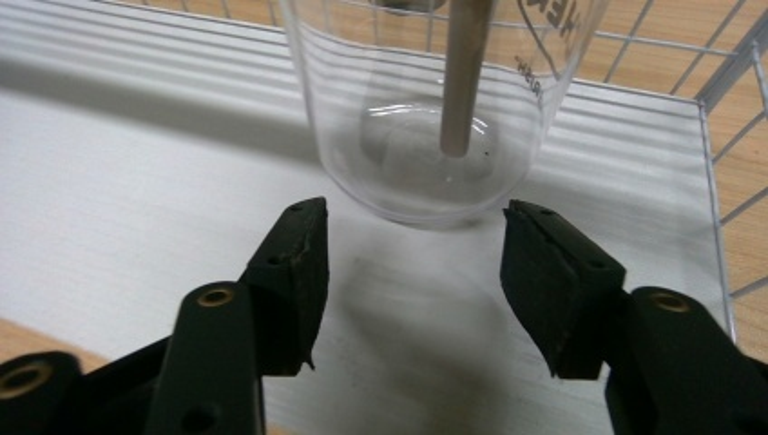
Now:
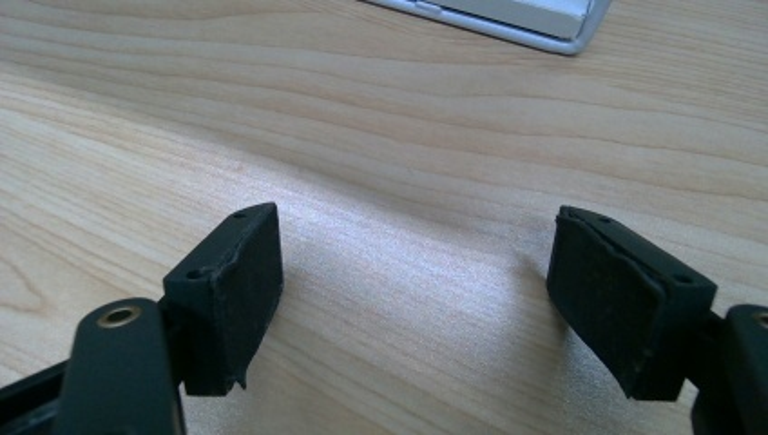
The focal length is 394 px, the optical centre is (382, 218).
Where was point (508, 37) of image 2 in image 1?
out of view
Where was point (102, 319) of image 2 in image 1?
on the gripper
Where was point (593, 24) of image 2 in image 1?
out of view
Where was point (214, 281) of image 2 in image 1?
on the gripper
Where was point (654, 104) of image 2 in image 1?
out of view
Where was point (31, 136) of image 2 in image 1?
out of view
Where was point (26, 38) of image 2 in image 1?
out of view
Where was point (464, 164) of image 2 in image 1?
out of view
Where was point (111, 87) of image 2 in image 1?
out of view
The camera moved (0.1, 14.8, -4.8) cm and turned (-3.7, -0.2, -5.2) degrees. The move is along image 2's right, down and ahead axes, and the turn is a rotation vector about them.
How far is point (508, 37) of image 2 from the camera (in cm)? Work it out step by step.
In image 1: out of view, so can't triangulate
Depth by eye: about 14.8 cm
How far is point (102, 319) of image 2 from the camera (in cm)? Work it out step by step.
In image 1: it moves with the camera, so can't triangulate
Depth by eye: about 6.0 cm
